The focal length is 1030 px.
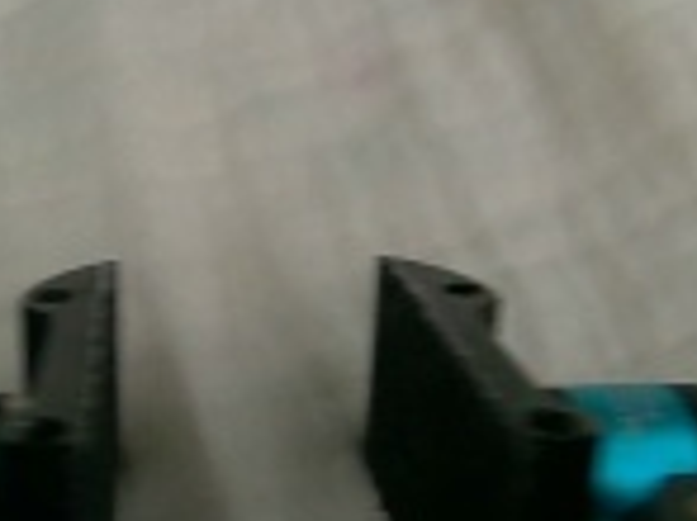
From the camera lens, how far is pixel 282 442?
0.110 meters

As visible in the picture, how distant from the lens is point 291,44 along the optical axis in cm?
13.6

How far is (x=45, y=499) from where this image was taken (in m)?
0.068

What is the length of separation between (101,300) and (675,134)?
77 millimetres

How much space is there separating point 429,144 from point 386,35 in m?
0.017

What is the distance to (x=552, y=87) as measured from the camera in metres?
0.136

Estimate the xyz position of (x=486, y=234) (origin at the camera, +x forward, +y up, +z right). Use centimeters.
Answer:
(12.6, 0.3, 1.5)

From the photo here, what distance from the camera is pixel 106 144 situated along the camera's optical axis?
0.127 m

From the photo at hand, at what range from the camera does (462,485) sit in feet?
0.265

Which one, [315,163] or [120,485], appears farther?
[315,163]

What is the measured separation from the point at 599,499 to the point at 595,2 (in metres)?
0.085

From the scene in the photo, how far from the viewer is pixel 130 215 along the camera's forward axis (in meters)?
0.123

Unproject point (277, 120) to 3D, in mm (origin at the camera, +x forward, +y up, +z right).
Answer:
(131, 17, -9)

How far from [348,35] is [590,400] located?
70 millimetres

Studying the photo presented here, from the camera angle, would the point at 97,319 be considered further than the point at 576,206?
No

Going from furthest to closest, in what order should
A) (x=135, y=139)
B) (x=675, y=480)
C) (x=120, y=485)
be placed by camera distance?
(x=135, y=139), (x=120, y=485), (x=675, y=480)

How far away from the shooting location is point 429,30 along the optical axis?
0.456 ft
